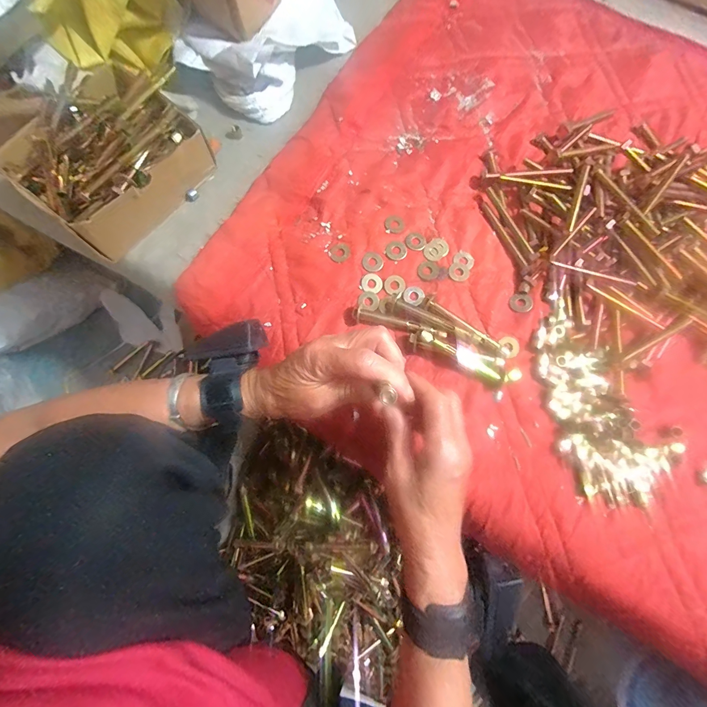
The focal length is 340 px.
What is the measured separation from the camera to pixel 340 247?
40.5 centimetres

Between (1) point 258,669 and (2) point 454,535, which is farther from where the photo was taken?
(1) point 258,669

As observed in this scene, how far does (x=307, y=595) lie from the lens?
1.646 feet

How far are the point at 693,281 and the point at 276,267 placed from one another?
19.34 inches

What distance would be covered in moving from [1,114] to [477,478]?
65.0cm

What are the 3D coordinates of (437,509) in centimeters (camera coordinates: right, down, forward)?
(6.0, 11.3, 24.5)

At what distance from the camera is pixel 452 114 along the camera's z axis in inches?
17.87

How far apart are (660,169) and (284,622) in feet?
2.586

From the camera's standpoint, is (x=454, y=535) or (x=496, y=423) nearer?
(x=454, y=535)

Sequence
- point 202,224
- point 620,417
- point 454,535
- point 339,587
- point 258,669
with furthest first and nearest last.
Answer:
point 339,587
point 202,224
point 620,417
point 258,669
point 454,535

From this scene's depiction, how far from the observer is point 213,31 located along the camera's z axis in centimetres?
43.3

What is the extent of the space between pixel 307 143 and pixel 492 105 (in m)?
0.254

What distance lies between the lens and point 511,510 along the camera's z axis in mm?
340

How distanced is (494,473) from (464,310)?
0.584 feet

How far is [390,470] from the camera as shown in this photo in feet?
0.865

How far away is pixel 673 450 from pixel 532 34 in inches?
23.61

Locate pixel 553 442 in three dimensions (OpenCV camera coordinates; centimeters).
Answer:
(20.9, 9.3, 35.5)

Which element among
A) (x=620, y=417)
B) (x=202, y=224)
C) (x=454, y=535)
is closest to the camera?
(x=454, y=535)

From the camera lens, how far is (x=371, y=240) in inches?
16.01

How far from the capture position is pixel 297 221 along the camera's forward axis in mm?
413

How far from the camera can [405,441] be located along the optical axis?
27.3 centimetres

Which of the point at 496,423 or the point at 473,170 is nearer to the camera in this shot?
the point at 496,423

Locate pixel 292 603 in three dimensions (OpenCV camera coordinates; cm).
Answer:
(-9.3, 37.7, 51.2)
